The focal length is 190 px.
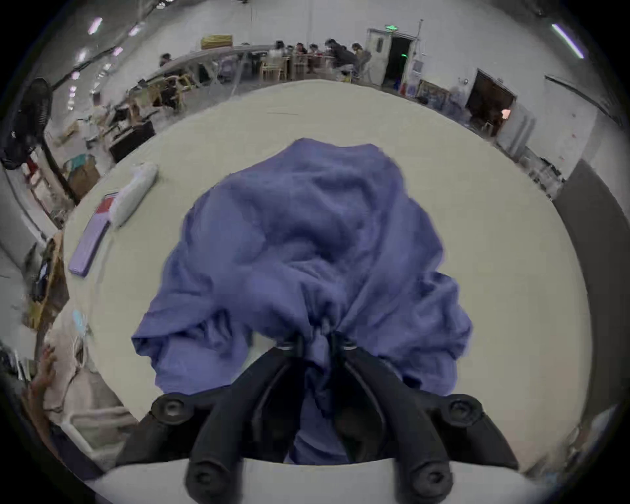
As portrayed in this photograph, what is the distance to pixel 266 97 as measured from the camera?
523 millimetres

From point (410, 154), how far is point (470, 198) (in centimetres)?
15.5

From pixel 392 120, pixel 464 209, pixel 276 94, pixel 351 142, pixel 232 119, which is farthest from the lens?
pixel 276 94

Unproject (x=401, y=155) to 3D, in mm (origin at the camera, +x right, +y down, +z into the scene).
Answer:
(173, -196, 319)

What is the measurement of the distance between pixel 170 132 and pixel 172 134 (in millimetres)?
34

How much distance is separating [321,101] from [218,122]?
0.35m

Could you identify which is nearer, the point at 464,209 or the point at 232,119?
the point at 464,209

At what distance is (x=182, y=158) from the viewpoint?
28.0 centimetres

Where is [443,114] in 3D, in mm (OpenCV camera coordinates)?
(3765, -4067, 3599)

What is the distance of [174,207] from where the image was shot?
0.21 m

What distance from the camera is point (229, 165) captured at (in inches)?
10.32

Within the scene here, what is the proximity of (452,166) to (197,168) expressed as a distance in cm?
54.4

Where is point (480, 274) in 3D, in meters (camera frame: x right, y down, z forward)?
(0.231, 0.031, 0.194)

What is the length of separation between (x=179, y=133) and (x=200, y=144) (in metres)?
0.17

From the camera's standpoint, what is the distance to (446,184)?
28.6 centimetres

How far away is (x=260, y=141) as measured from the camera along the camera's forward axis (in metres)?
0.31

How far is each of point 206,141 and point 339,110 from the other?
1.253ft

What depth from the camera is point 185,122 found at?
409 millimetres

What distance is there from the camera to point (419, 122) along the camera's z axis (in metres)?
0.51

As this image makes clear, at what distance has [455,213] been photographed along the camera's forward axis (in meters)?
0.24

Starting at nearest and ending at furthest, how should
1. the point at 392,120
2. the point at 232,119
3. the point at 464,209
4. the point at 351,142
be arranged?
1. the point at 464,209
2. the point at 351,142
3. the point at 232,119
4. the point at 392,120

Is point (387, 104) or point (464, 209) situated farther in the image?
point (387, 104)

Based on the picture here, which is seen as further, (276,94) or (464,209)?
(276,94)
